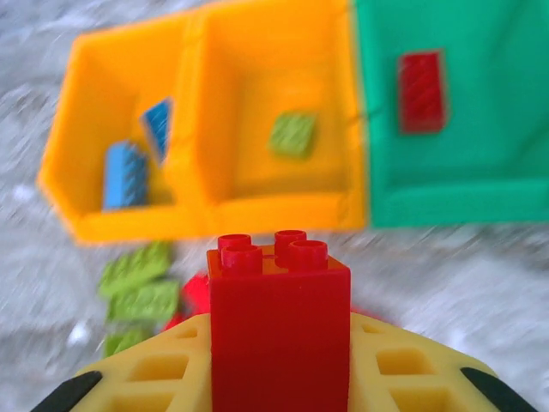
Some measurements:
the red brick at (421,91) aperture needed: 0.03 meters
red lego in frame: true
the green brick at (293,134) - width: 0.04 meters
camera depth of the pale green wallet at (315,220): not in view
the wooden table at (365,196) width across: no wooden table in view
